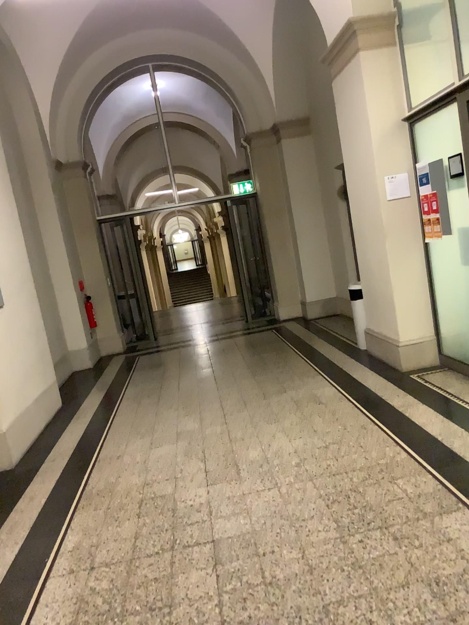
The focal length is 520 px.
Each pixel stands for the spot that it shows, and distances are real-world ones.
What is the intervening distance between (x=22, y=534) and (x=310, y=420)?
206 cm

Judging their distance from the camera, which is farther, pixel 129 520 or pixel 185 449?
pixel 185 449

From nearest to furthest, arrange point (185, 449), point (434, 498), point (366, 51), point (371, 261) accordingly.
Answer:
point (434, 498) < point (185, 449) < point (366, 51) < point (371, 261)

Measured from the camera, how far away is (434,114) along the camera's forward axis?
3.95m

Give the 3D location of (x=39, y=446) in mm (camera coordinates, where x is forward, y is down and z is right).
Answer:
(4293, 1166, -1604)

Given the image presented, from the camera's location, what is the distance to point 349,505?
2.63 m

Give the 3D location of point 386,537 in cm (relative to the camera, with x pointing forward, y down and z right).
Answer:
(232, 103, 68)

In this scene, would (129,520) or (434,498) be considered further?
(129,520)

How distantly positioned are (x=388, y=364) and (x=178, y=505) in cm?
274

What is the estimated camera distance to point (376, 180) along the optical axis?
15.0ft

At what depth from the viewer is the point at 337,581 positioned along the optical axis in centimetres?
210

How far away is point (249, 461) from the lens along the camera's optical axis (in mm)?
3355

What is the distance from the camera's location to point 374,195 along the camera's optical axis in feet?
15.1

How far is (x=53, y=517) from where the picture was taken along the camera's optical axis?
307cm

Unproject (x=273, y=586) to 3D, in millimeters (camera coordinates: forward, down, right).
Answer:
(2133, 1150, 165)

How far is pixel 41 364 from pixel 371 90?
390 centimetres

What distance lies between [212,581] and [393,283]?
3201mm

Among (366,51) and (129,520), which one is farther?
(366,51)

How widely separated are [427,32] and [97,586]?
459 centimetres

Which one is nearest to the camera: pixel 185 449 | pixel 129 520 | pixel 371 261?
pixel 129 520

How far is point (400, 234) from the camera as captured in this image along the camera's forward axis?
15.0 feet

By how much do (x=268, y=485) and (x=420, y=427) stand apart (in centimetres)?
113

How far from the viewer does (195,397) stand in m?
4.95
